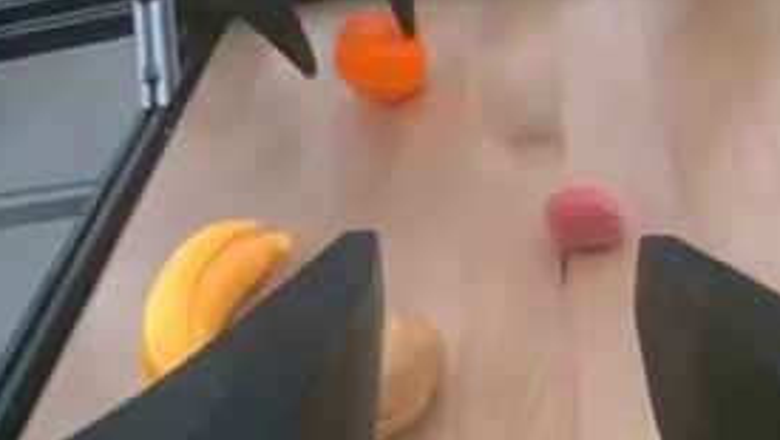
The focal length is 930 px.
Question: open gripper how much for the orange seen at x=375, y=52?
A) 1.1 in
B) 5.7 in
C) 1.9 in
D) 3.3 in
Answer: C)

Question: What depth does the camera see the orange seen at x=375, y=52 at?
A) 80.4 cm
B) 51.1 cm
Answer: B)

